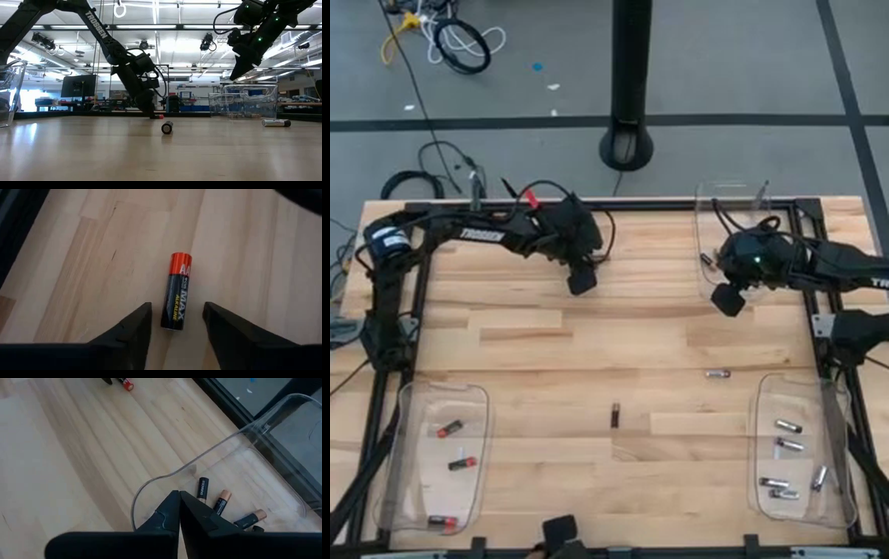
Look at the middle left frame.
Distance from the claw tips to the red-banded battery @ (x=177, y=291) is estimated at 0.8 inches.
